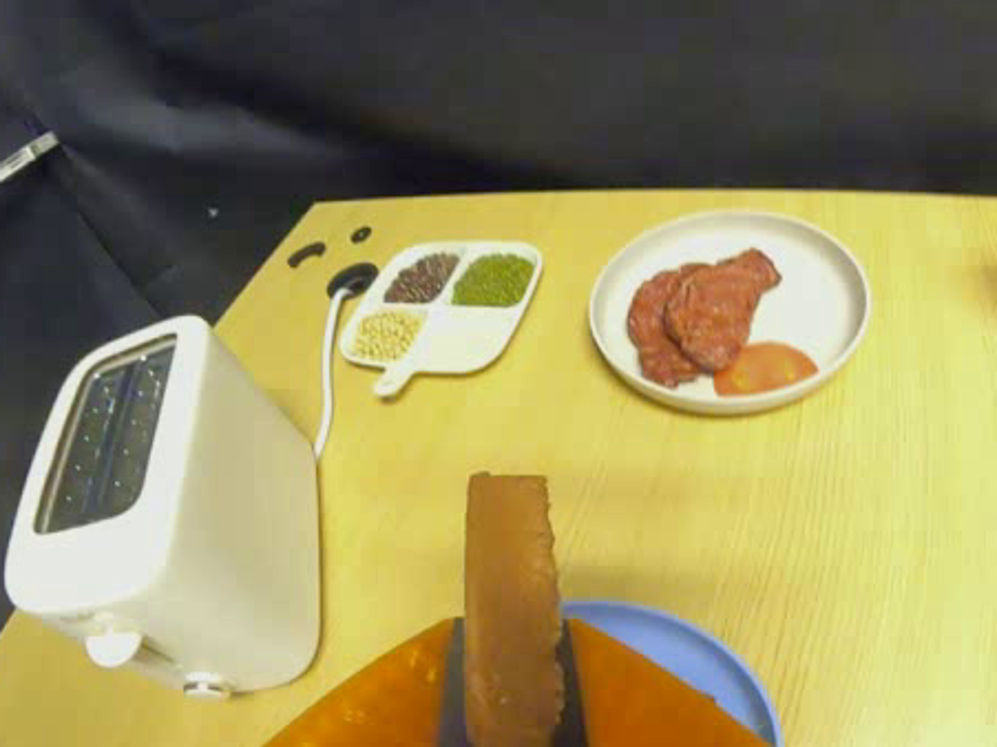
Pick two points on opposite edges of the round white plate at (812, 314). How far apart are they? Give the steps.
Physical span ≈ 20.7 cm
Opposite edges: (589, 312), (869, 312)
Apparent span = 869 − 589 = 280 px
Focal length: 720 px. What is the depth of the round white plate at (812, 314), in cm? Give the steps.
Distance = focal length × physical span / apparent span = 720 × 20.7 / 280 = 53.2 cm
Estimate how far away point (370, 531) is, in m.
0.466
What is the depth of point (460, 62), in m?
0.654
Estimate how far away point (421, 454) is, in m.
0.506
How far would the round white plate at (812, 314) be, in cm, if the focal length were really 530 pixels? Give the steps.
Distance = focal length × physical span / apparent span = 530 × 20.7 / 280 = 39.2 cm
